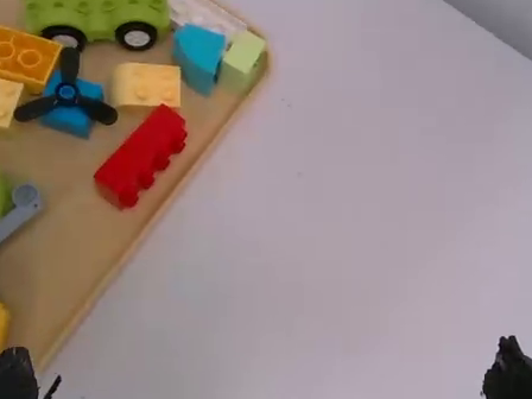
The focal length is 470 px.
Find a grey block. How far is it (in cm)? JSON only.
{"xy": [26, 197], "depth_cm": 25.8}
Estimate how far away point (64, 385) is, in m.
0.263
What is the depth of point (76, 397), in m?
0.262
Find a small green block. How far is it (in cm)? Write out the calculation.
Pixel: (240, 67)
Edge pixels: (229, 90), (256, 35)
Apparent size = sqrt((256 - 229)^2 + (90 - 35)^2) = 61 px
Physical size: about 4.2 cm
Depth = focal length * physical size / apparent size = 470 * 4.2 / 61 = 32.4 cm
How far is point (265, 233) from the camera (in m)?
0.315
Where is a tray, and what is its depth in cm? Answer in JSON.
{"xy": [50, 273], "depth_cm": 27.7}
